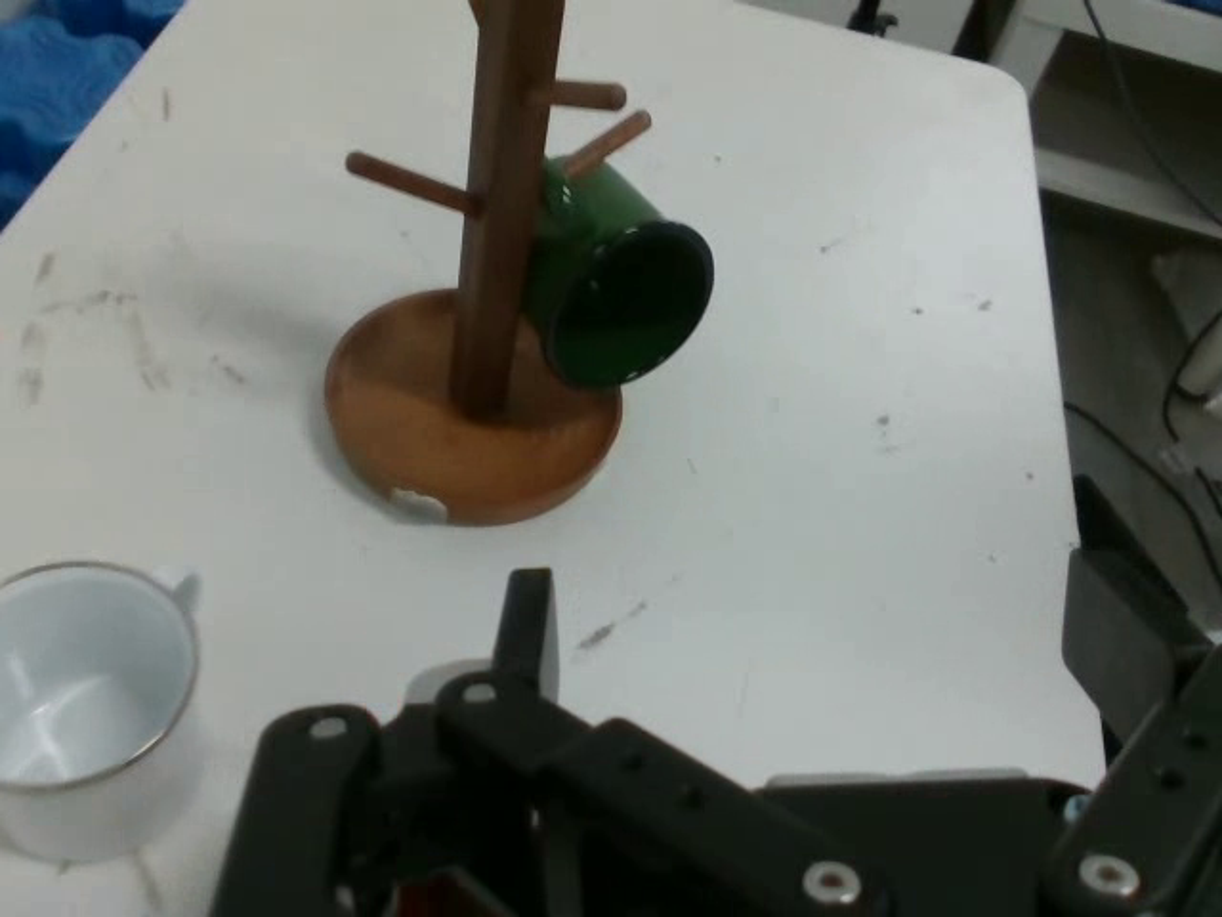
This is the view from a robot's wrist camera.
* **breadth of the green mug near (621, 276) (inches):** 3.4
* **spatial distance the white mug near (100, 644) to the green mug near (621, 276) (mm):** 257
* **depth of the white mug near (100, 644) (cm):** 42.7
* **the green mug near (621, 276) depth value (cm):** 51.2
